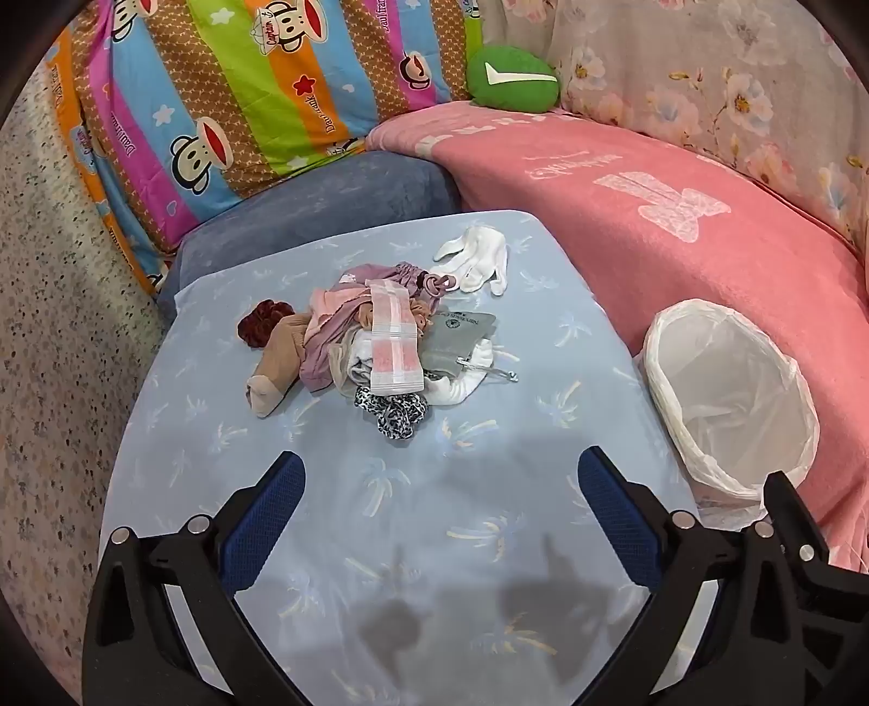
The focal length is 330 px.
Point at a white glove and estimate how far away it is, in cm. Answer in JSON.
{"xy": [481, 249], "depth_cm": 40.3}
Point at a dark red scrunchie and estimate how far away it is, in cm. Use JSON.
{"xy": [254, 329], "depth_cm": 36.0}
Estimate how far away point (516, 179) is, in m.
0.544
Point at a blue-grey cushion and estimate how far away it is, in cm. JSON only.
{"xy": [366, 189], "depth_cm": 70.8}
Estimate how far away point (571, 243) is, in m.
0.502
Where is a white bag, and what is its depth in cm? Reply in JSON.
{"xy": [719, 430], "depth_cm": 36.8}
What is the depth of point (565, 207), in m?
0.479
